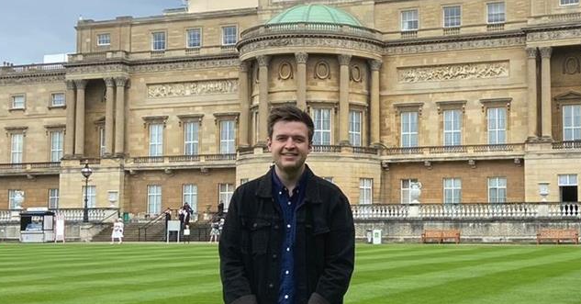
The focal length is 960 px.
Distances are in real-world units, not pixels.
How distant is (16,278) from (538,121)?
150 ft

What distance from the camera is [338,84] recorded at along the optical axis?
209 ft

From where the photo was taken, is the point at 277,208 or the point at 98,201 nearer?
the point at 277,208

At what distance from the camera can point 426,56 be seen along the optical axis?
65682mm

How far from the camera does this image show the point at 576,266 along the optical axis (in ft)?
82.4

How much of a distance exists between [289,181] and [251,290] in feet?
2.41

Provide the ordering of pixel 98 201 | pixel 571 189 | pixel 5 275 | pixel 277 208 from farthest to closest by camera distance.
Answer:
1. pixel 98 201
2. pixel 571 189
3. pixel 5 275
4. pixel 277 208

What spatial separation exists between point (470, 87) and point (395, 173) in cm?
766

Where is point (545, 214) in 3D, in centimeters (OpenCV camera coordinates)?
(1311, 321, 4916)

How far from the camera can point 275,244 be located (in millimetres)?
6001

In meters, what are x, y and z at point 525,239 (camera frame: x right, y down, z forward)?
(11.96, 4.44, 48.69)

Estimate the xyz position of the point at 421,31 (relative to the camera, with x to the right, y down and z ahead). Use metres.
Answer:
(9.05, -8.29, 66.22)

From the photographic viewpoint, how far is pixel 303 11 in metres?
64.5

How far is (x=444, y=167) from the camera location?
64412mm

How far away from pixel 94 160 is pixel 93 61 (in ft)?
24.3

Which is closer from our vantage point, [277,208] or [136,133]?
[277,208]

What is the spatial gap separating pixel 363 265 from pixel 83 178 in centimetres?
4861

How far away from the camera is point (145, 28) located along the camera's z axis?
74.0 meters

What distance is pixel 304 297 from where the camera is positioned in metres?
5.96

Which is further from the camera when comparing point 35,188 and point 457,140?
point 35,188

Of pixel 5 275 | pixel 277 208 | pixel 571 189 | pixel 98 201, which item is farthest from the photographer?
pixel 98 201

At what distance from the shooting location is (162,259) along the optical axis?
30499mm

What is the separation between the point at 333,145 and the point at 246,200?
56164 mm
